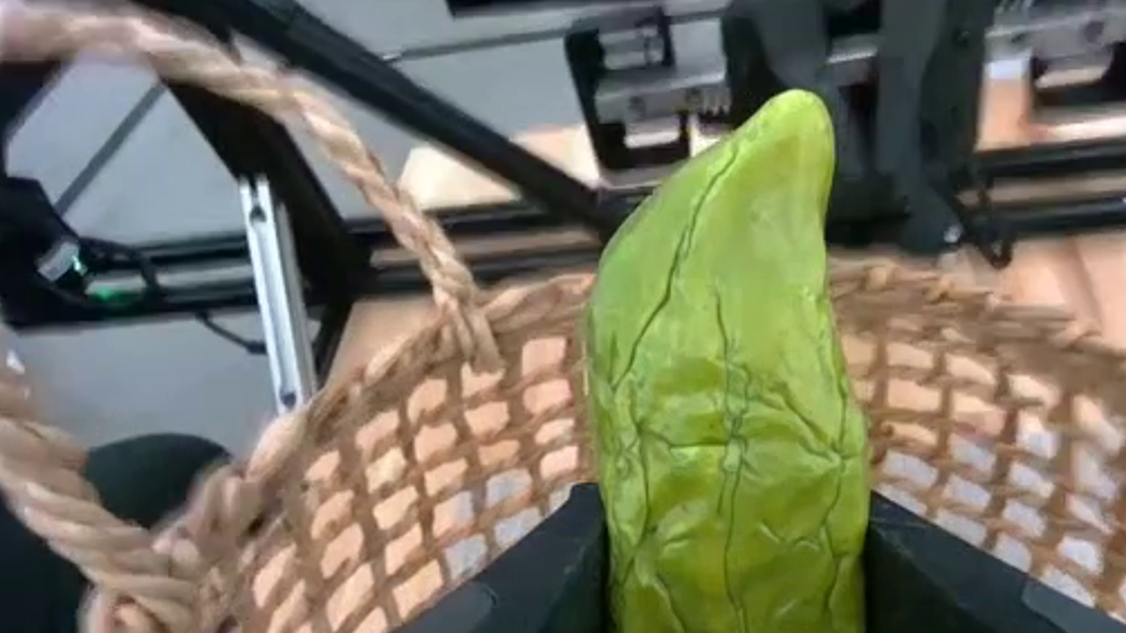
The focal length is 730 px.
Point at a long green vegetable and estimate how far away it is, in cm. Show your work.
Position in the image: (727, 420)
Edges: (596, 442), (867, 438)
Span in pixels = sqrt((867 - 596)**2 + (442 - 438)**2) = 271 px
Actual span ~ 3.4 cm
Depth = focal length * actual span / span in pixels = 730 * 3.4 / 271 = 9.2 cm
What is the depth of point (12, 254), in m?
0.50
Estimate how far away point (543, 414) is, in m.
0.28
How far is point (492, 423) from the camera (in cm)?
27.6
